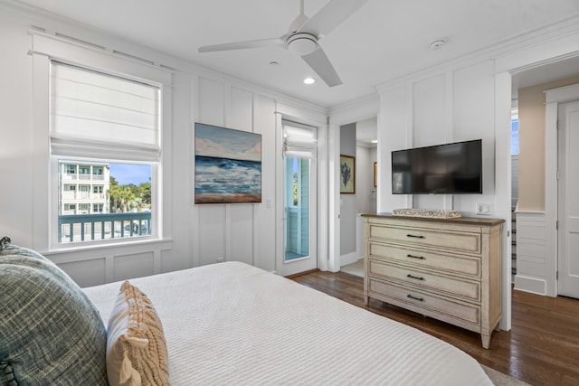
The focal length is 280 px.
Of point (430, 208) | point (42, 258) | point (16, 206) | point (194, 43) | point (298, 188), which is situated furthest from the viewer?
point (298, 188)

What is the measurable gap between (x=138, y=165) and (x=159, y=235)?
743mm

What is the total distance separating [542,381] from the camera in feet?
6.19

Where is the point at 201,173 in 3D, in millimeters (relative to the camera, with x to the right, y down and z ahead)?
(-999, -225, 3133)

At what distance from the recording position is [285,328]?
124 centimetres

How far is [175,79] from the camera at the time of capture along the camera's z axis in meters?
2.96

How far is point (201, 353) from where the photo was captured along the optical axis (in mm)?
1037

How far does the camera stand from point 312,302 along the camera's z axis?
1529 millimetres

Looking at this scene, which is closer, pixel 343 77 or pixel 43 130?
pixel 43 130

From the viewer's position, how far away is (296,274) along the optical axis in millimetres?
4324

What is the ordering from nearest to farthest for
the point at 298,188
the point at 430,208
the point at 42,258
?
the point at 42,258, the point at 430,208, the point at 298,188

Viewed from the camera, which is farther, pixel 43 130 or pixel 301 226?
pixel 301 226

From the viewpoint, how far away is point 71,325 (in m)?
0.72

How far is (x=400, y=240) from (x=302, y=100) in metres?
2.54

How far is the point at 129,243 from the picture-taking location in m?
2.65

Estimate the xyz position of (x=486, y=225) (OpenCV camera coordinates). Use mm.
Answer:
(1620, 268, 2277)

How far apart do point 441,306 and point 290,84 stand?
10.0 ft

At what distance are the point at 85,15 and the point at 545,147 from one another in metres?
5.03

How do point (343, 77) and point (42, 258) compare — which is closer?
point (42, 258)

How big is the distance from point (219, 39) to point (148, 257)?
2.22 metres

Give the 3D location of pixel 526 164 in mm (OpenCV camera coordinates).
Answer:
(3054, -362, 3570)

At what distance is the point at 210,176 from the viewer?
320cm

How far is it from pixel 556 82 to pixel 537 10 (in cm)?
166
